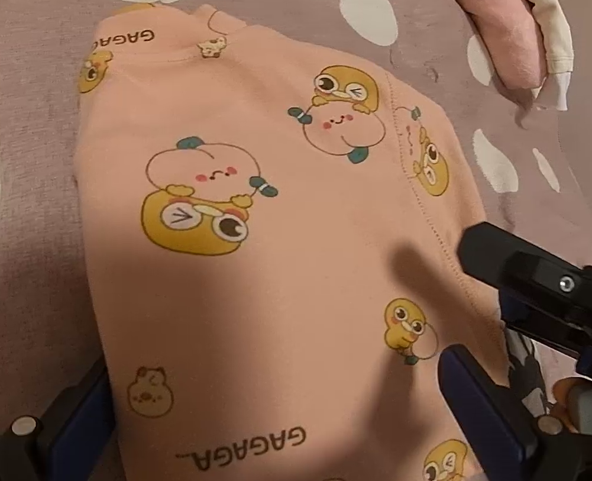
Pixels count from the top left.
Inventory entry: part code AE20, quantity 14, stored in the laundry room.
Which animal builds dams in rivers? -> The beaver
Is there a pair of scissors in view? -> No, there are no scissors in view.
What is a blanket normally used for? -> It is used to keep someone warm, often in bed.
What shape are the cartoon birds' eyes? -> Mostly round
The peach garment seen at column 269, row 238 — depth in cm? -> about 11.7 cm
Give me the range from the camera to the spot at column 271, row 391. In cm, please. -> about 9.6 cm
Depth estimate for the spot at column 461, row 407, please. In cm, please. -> about 9.1 cm
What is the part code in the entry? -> AE20
